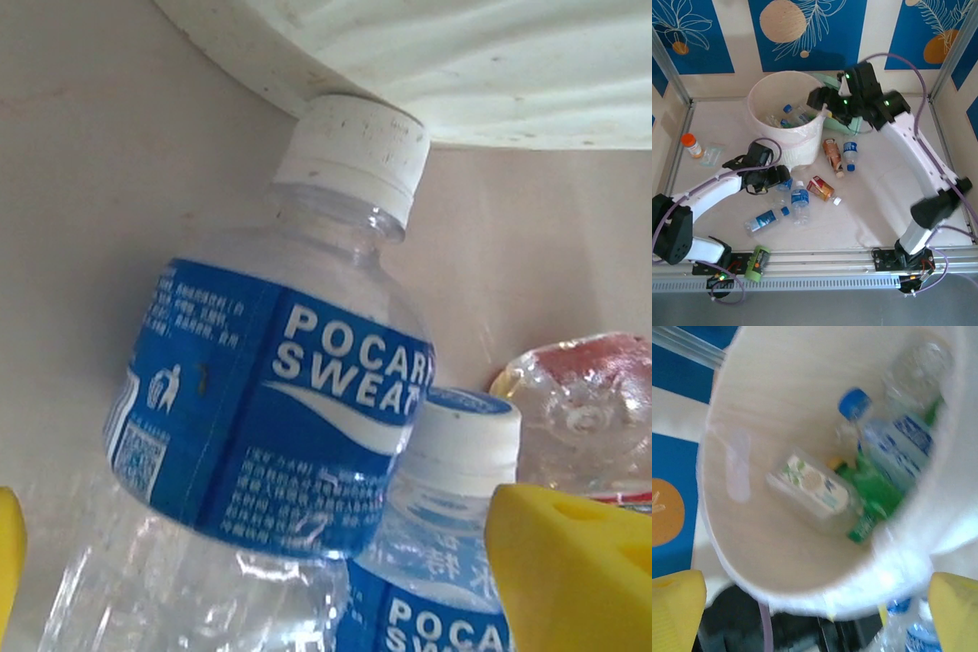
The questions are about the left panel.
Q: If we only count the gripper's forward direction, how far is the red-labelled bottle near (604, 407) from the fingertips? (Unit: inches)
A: About 2.7 inches along the axis.
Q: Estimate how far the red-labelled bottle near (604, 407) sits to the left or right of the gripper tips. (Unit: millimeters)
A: Just about 105 millimeters right.
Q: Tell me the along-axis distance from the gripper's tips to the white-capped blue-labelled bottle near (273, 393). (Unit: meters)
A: Looks like 0.013 meters.
